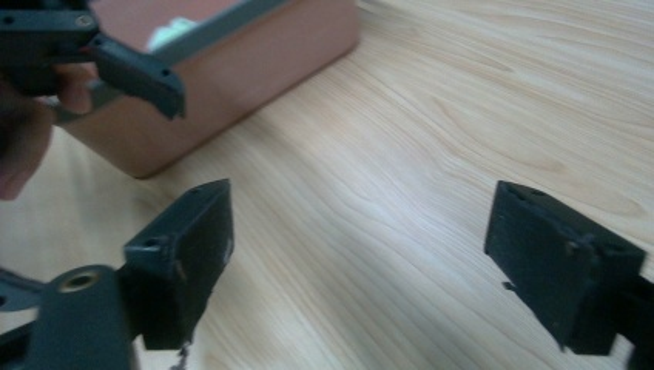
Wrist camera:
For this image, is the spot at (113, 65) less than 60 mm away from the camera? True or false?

False

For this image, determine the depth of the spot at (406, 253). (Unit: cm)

19.1 cm

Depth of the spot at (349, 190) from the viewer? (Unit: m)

0.225 m

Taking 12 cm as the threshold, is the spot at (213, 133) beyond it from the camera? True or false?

True

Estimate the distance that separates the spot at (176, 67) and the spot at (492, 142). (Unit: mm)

217 mm

